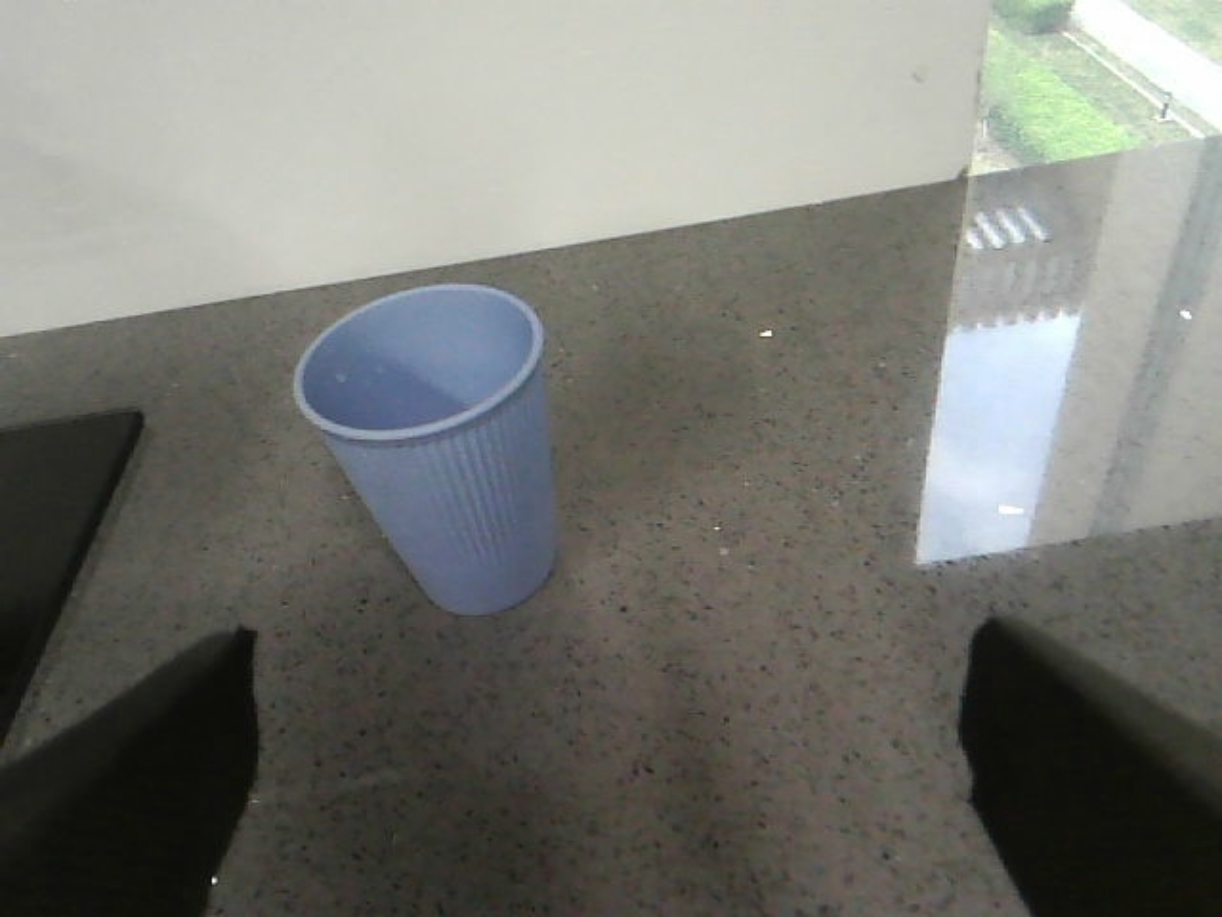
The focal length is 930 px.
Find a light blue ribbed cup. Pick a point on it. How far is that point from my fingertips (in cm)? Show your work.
Where the fingertips would meet: at (623, 692), depth ≈ 11.7 cm
Light blue ribbed cup: at (422, 386), depth ≈ 34.7 cm
Ahead = object depth − fingertip depth = 34.7 − 11.7 = 23.0 cm
Right of the fingertips ≈ -7.3 cm
Down from the fingertips ≈ -5.1 cm
Distance = √(ahead² + right² + down²) = √(23.0² + (-7.3)² + (-5.1)²) = 24.7 cm
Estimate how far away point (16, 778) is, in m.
0.08
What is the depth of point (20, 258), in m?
0.53
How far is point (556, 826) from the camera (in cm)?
29.4
